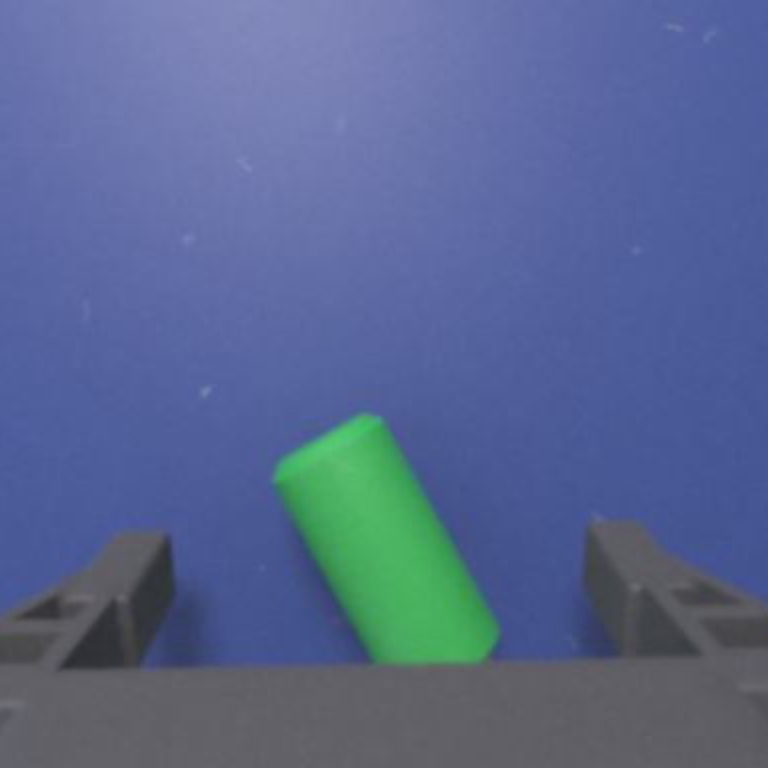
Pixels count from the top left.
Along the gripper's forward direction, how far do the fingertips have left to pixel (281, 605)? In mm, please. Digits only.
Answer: 13
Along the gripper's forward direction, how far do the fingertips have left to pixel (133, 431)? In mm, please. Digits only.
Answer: 21
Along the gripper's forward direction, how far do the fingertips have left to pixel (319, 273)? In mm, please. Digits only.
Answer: 30
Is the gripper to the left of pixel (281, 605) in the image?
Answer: No
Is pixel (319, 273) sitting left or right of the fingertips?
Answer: left
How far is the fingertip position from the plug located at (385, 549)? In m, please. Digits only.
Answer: 0.014
